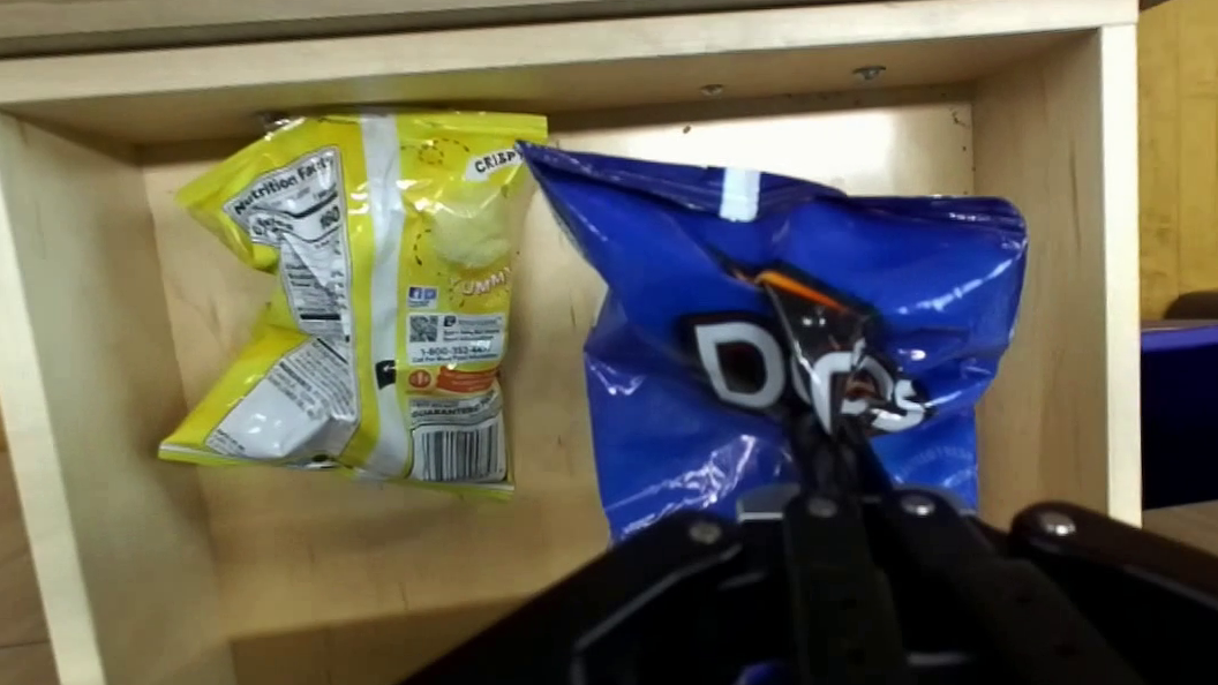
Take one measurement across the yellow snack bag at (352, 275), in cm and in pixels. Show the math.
Physical size ~ 12.7 cm
Edge pixels: (334, 465), (368, 114)
Apparent size = sqrt((368 - 334)**2 + (465 - 114)**2) = 353 px
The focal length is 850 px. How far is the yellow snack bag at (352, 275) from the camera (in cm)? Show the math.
Distance from the camera = focal length * physical size / apparent size = 850 * 12.7 / 353 = 30.6 cm
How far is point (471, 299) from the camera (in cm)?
31.0
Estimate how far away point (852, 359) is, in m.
0.152
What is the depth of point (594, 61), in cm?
26.9
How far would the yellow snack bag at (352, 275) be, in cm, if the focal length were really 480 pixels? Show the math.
Distance from the camera = focal length * physical size / apparent size = 480 * 12.7 / 353 = 17.3 cm
